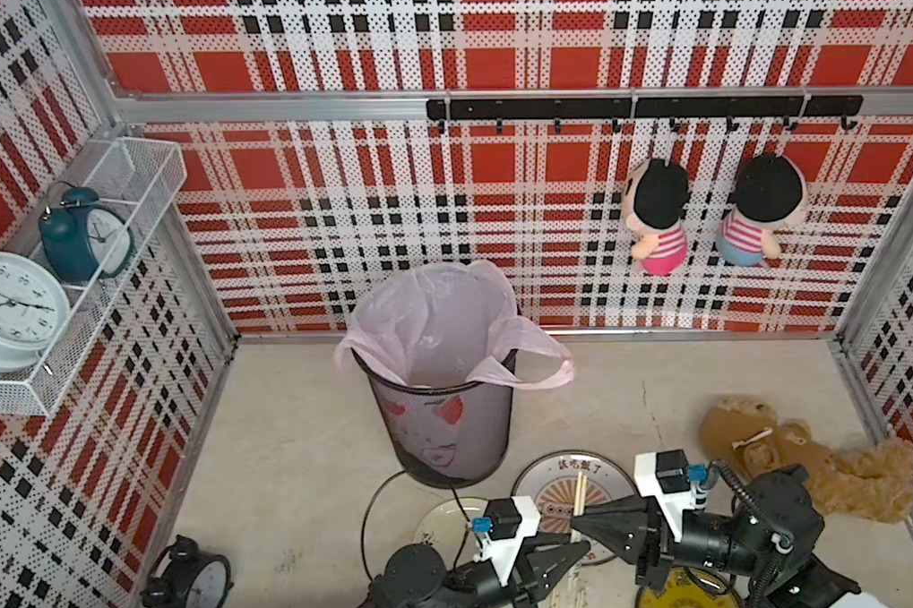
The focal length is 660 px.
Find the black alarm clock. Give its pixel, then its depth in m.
(186, 586), 0.825 m
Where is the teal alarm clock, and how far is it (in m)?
(83, 241), 0.725 m
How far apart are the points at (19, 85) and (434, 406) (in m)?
0.609
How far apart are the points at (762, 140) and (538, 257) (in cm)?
40.1
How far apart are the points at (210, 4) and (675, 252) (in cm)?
71.4
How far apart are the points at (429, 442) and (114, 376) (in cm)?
46.7
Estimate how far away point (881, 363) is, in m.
1.187
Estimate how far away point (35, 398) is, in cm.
63.1
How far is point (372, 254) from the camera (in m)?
1.156
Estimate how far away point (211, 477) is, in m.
1.073
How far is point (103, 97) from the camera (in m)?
0.874
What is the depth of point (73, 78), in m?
0.857
